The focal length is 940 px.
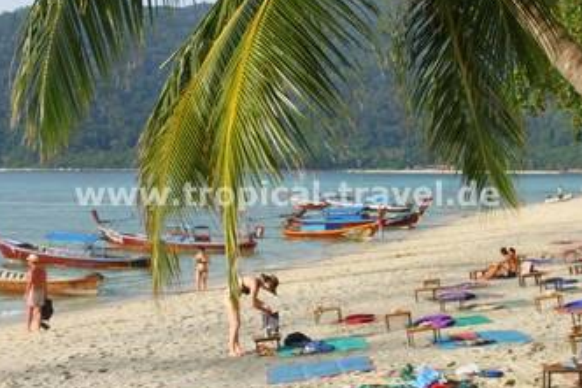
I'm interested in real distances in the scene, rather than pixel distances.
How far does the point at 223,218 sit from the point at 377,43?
4.00 feet

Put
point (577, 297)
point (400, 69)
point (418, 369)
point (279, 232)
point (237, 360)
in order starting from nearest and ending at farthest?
point (400, 69), point (418, 369), point (237, 360), point (577, 297), point (279, 232)

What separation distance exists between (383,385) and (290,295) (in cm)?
1036

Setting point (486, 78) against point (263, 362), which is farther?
point (263, 362)

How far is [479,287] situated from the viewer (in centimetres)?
1672

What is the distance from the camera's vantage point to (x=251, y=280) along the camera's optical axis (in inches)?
506

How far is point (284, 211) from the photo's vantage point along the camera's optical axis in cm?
6072

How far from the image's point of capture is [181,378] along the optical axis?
34.7ft

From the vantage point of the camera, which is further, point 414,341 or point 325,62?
point 414,341

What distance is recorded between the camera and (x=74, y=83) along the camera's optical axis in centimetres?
584

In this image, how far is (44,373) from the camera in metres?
11.8

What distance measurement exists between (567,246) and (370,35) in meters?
22.1

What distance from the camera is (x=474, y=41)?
4540 millimetres

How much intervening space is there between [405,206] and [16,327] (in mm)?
31123

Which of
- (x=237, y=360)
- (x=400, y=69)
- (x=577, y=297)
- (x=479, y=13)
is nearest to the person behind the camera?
(x=479, y=13)

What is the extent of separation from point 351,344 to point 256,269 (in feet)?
57.1

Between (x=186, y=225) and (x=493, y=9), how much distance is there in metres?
1.92

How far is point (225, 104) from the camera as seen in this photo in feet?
14.4

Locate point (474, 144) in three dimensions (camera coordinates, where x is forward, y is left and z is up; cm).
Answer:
(505, -98, 26)

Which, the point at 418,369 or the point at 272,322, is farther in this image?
the point at 272,322

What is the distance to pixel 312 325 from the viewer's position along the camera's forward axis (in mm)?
13886

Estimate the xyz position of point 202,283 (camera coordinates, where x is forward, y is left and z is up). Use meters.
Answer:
(20.55, 1.92, -1.94)

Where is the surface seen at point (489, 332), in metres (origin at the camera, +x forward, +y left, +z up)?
(11.36, -2.39, -1.67)
